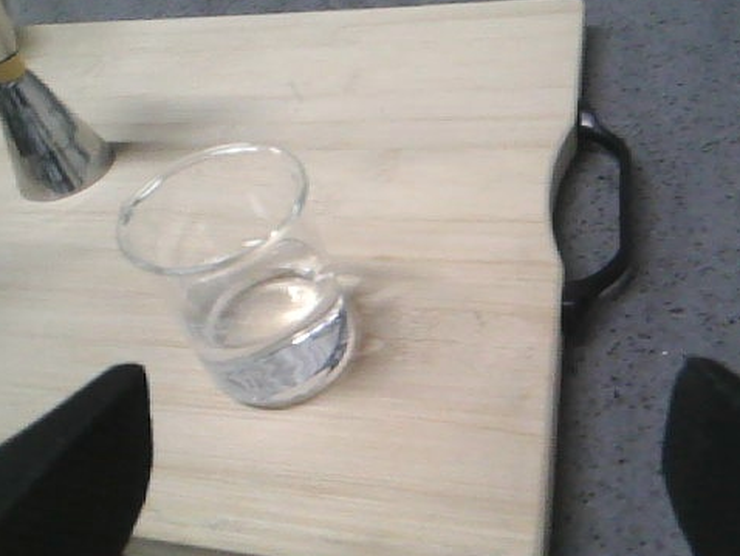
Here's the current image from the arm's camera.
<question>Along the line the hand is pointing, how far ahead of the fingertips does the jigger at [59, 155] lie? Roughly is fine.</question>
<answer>20 cm</answer>
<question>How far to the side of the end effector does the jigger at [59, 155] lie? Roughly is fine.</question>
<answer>left: 14 cm</answer>
